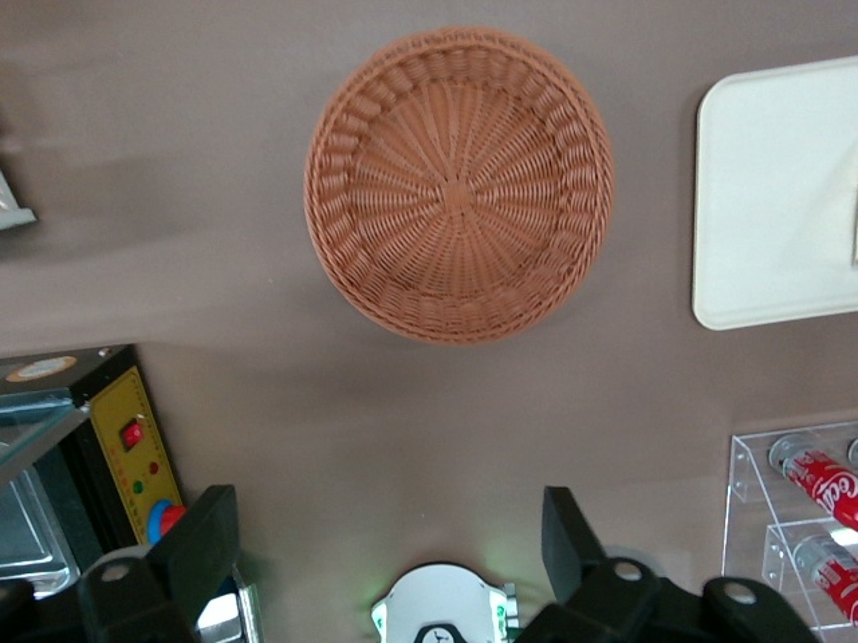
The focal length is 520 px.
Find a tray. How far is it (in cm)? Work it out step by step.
Pixel: (778, 194)
Edges: (774, 68), (774, 322)
Span in pixels = 322 − 68 = 254 px
True span ≈ 27.0 cm
Distance from the camera = focal length × true span / span in pixels = 520 × 27.0 / 254 = 55.3 cm
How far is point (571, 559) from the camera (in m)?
0.115
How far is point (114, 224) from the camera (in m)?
0.547
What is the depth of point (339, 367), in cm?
60.8
